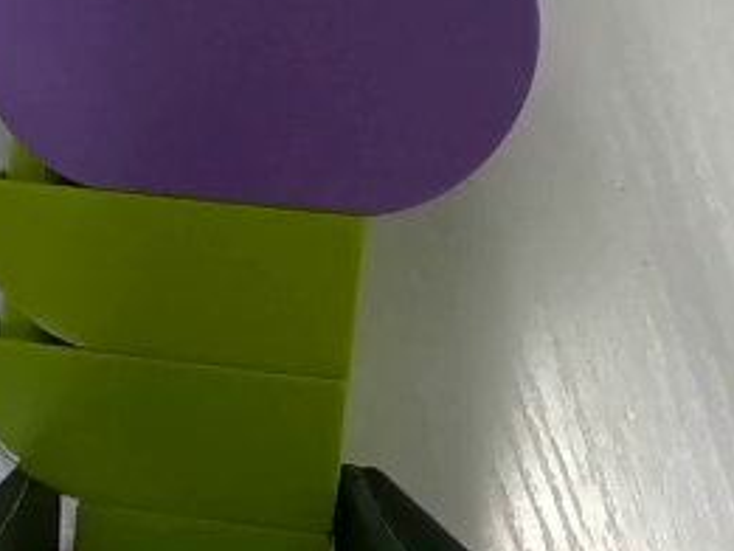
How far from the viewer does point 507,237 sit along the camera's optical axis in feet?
0.515

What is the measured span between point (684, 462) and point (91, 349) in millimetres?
87

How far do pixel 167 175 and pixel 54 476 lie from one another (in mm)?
39

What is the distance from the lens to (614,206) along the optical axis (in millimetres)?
156

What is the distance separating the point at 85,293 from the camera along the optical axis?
124 mm

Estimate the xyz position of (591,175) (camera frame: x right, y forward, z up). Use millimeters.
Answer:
(30, 156, 13)

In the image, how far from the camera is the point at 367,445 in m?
0.161

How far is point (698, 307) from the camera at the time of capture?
0.521 ft

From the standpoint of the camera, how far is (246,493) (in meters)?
0.129

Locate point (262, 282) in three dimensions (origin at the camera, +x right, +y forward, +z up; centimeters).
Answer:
(-1.2, 12.4, -0.1)

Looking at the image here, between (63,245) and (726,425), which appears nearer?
(63,245)

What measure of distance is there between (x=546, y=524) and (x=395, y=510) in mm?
49

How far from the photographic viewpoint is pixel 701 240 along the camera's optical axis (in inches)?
6.19

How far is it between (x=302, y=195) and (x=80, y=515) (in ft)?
0.154

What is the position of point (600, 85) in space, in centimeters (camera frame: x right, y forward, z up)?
(3.0, 15.4, 2.5)

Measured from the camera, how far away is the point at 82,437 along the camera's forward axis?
127 mm

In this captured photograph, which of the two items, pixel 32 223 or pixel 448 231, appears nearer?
pixel 32 223

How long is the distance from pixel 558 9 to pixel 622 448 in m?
0.061

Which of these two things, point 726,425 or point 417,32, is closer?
point 417,32

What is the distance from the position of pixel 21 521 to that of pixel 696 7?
10.7 cm

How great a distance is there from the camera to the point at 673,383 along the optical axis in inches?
6.31
